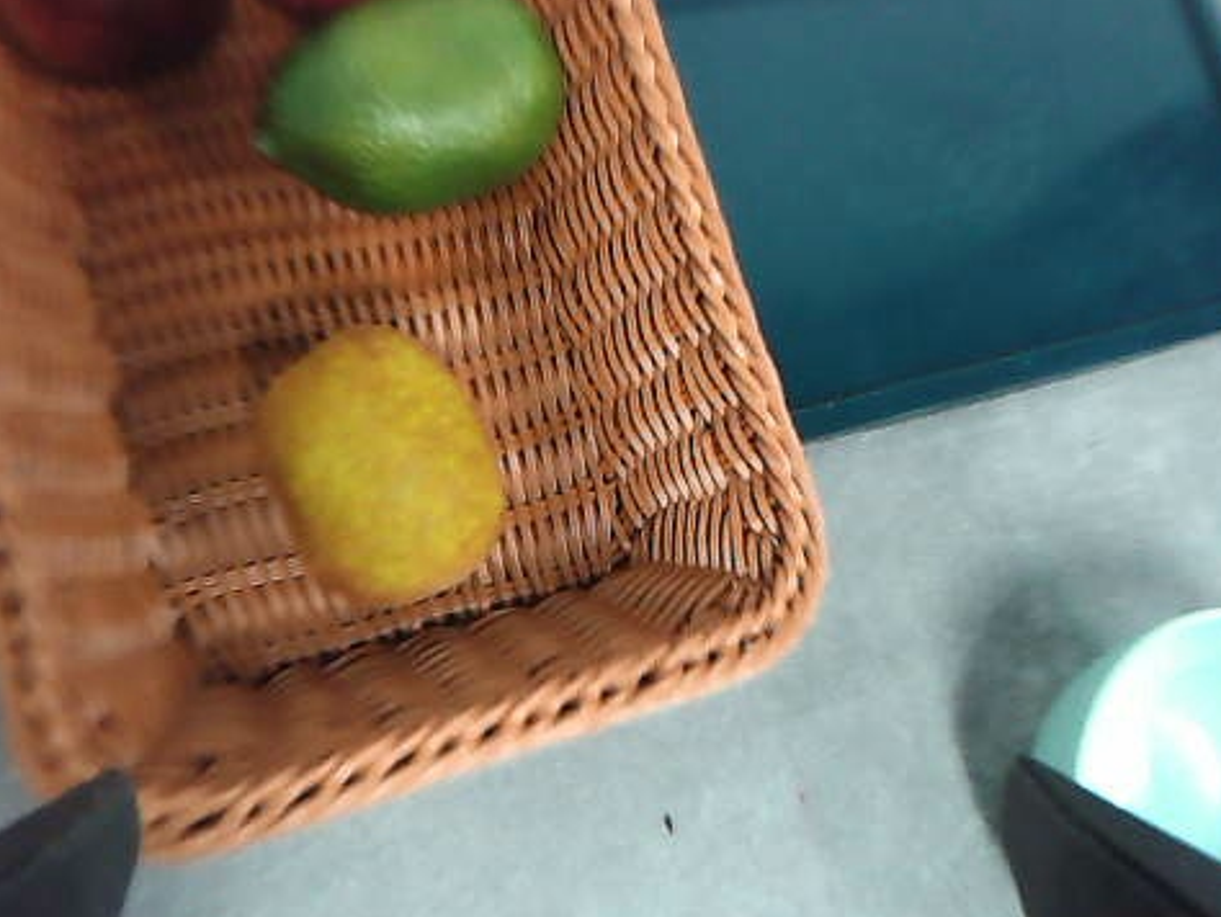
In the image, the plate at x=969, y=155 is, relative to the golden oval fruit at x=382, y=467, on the right.
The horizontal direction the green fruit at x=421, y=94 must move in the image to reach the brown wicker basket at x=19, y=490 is left.
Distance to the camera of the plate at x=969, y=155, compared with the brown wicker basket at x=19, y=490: farther.
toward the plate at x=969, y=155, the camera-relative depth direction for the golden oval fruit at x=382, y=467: farther
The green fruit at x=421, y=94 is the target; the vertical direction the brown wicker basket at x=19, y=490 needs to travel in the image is up.
